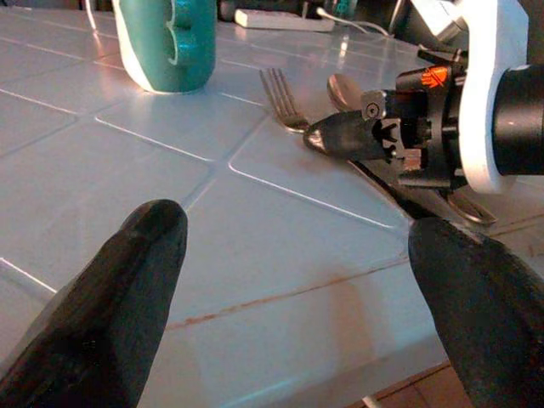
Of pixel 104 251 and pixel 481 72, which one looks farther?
pixel 481 72

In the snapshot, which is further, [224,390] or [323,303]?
[323,303]

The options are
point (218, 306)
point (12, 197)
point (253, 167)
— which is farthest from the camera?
point (253, 167)

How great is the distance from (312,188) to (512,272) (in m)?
0.14

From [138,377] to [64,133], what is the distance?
0.20 metres

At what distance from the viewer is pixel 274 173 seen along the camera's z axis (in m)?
0.21

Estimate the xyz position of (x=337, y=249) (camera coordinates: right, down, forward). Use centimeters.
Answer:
(2.9, 2.1, 16.1)

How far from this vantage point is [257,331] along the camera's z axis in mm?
120

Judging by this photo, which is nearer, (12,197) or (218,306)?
(218,306)

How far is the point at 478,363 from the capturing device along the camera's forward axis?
7.0cm

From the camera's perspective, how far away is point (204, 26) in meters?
0.25

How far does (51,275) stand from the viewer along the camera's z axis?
0.421 feet

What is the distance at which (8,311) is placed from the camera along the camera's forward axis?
0.11 metres

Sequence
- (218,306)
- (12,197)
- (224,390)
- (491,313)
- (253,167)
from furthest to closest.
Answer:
(253,167), (12,197), (218,306), (224,390), (491,313)

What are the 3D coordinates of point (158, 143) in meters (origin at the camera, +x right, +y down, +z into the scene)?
(-0.075, -0.039, 0.219)

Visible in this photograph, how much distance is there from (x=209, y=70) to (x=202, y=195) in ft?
0.50

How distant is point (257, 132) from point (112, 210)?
121mm

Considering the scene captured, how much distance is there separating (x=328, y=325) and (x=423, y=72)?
0.12 meters

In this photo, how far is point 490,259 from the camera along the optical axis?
0.07 metres

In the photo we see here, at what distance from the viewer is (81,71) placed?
1.031 ft

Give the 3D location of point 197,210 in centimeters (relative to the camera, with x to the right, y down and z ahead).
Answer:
(-3.9, 0.3, 17.0)

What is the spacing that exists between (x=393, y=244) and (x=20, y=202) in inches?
7.03

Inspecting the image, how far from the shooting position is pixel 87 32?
445 millimetres
